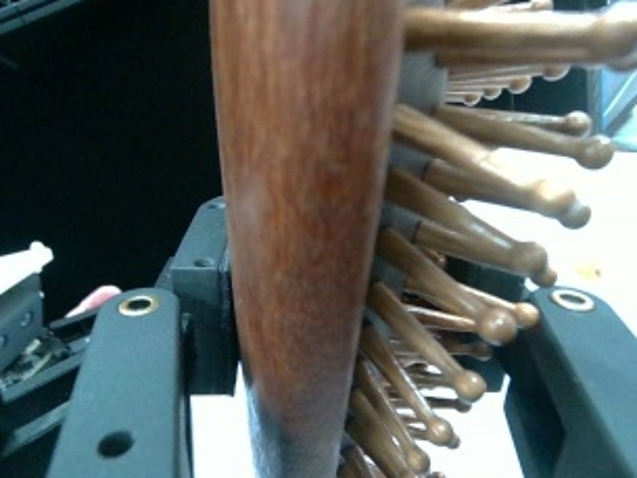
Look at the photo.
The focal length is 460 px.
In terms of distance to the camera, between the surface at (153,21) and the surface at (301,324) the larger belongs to the surface at (153,21).
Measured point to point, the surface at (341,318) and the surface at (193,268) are 31 mm apart.
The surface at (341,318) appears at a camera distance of 61 mm.
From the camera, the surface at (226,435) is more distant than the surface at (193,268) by 251 mm.
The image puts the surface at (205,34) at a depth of 1081 mm.
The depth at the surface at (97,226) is 1143 mm.
